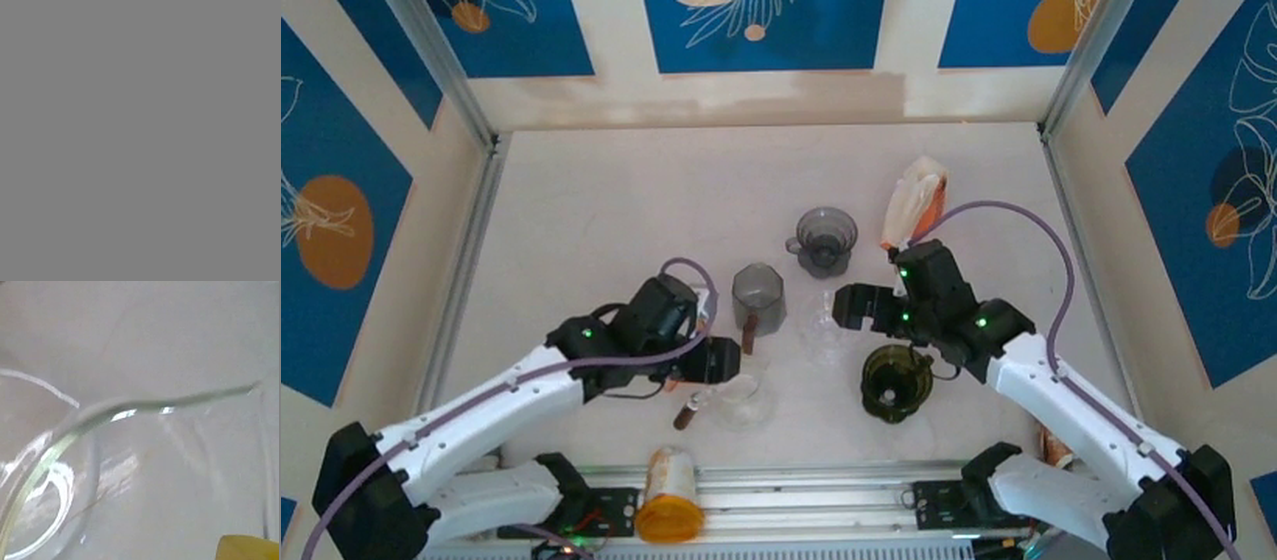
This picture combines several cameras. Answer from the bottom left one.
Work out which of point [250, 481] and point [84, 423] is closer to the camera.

Point [84, 423].

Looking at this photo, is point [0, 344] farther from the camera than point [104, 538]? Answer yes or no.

No.

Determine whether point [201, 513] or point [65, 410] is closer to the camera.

Point [65, 410].

